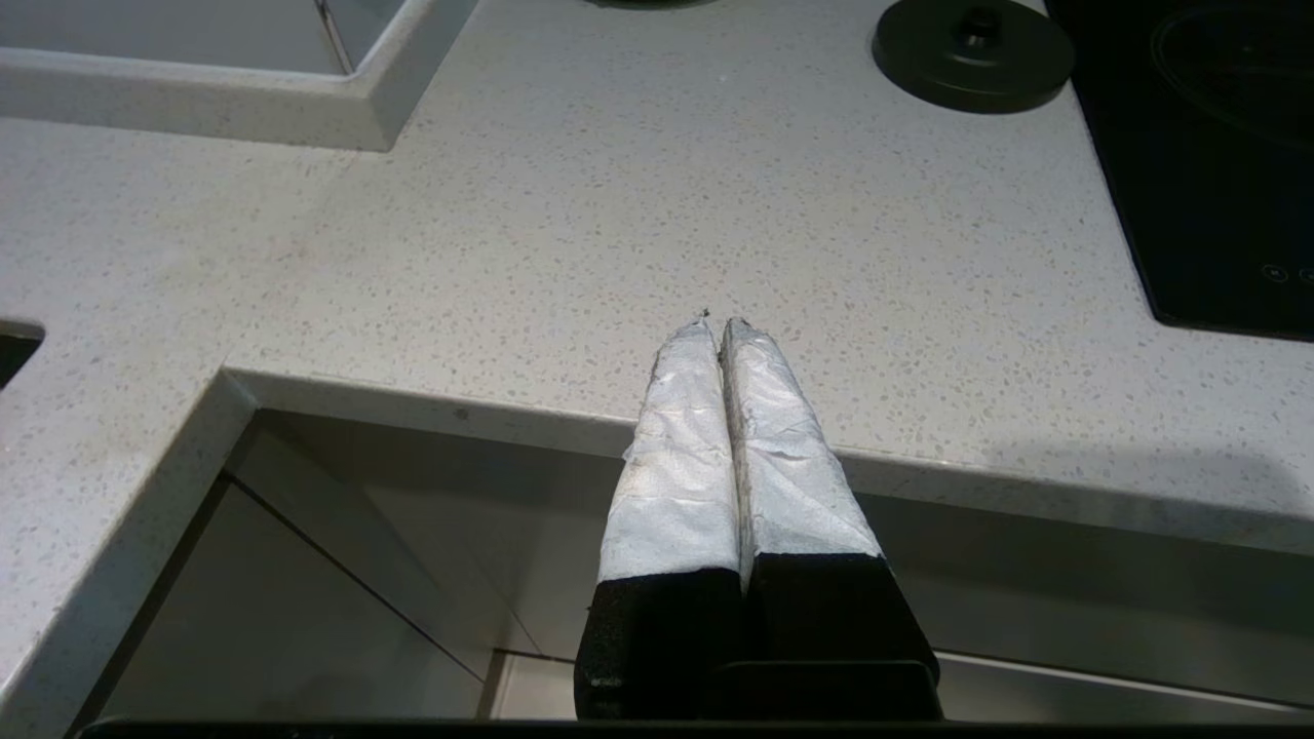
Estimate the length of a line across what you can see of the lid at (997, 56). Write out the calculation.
Actual size ≈ 14.2 cm
Edges: (874, 56), (1074, 56)
Size in the image = 1074 - 874 = 200 px
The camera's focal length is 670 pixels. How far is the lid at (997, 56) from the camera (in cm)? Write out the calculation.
Distance = focal length × actual size / size in the image = 670 × 14.2 / 200 = 47.6 cm
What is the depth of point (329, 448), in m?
0.461
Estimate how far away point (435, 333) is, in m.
0.357
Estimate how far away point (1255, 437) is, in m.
0.319
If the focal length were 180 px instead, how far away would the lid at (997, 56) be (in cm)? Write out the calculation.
Distance = focal length × actual size / size in the image = 180 × 14.2 / 200 = 12.8 cm
